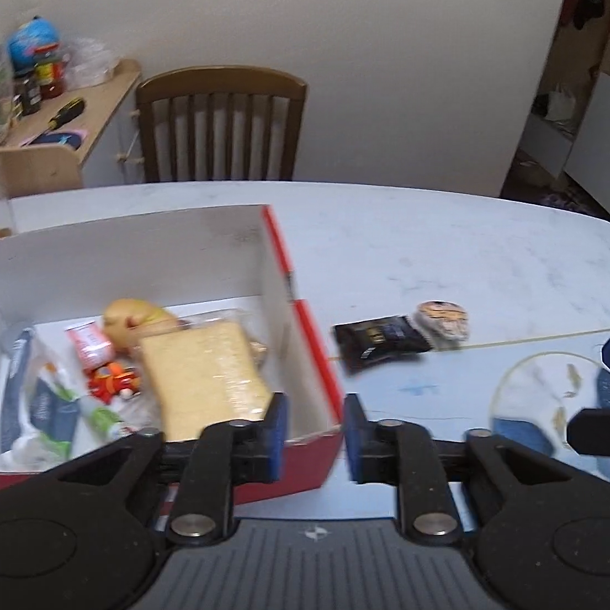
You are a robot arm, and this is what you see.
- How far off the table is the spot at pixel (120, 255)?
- About 7.1 cm
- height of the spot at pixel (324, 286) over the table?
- About 0.0 cm
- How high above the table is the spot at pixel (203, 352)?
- About 5.8 cm
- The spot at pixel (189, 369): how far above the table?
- About 5.9 cm
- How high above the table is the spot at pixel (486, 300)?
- About 0.0 cm
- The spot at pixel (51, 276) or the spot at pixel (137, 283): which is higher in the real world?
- The spot at pixel (51, 276)
